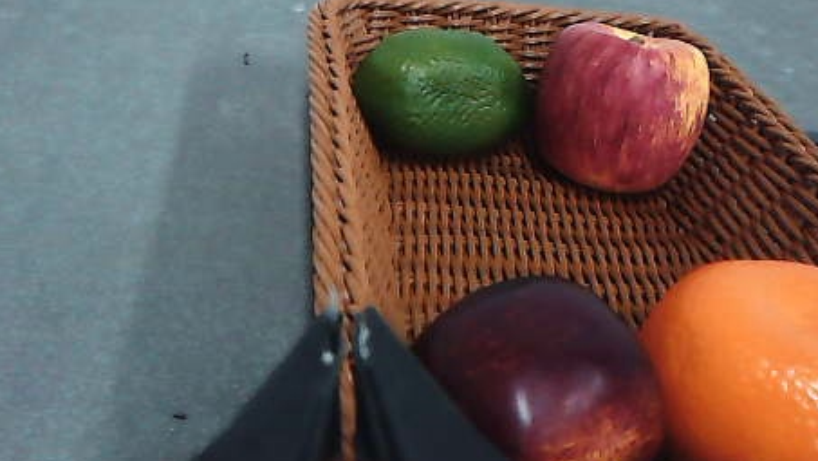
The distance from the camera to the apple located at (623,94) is 0.334 m.
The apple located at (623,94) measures 0.068 m across.
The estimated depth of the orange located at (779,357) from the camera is 0.213 m.
